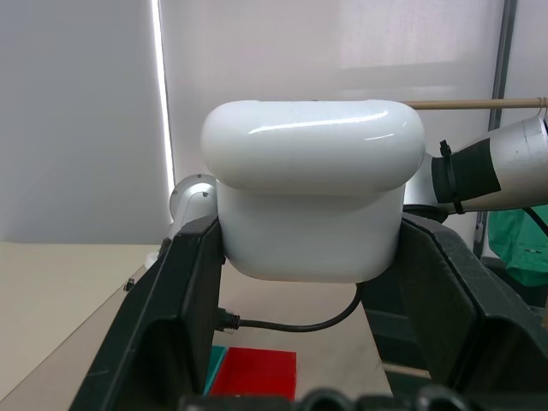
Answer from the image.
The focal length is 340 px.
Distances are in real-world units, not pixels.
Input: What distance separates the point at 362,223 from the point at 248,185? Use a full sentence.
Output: distance from the point at 362,223 to the point at 248,185 is roughly 0.031 m
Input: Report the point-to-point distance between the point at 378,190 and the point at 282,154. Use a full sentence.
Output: The point at 282,154 lies at a distance from the point at 378,190 of about 0.024 m.
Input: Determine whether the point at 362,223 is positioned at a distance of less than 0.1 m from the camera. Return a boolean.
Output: True
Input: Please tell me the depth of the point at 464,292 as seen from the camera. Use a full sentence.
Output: The point at 464,292 appears at a camera distance of 0.062 m.
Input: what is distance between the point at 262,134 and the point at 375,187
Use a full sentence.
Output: The point at 375,187 lies at a distance from the point at 262,134 of about 0.028 m.
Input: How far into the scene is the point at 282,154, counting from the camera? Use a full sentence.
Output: In this image, the depth of the point at 282,154 is roughly 0.073 m.
